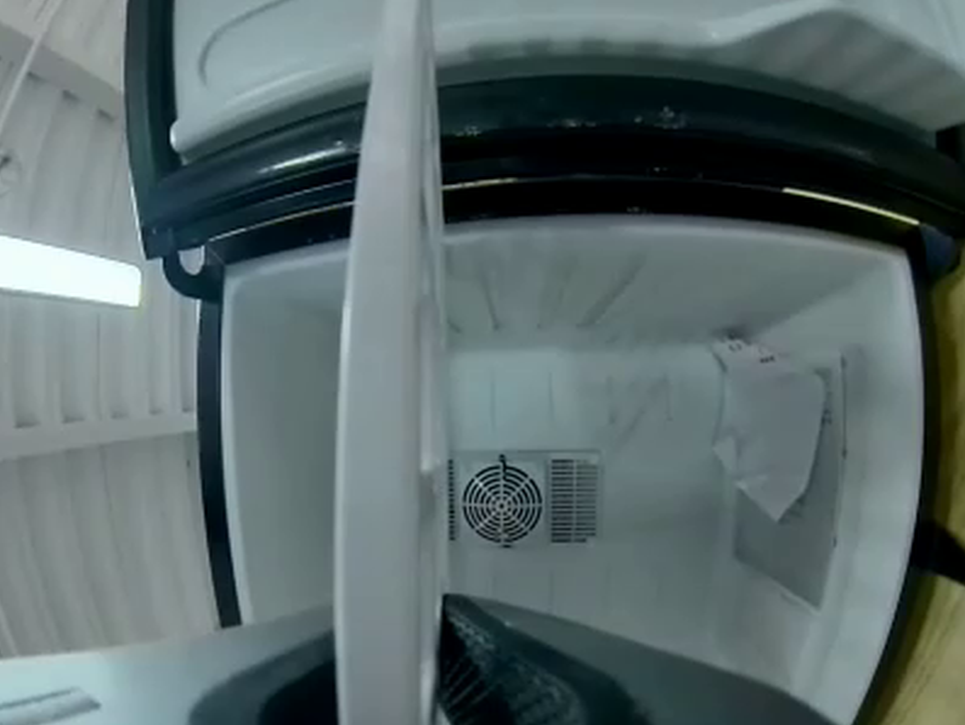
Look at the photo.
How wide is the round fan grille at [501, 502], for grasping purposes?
Probably around 5.8 centimetres.
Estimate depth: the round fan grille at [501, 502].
25.4 centimetres.
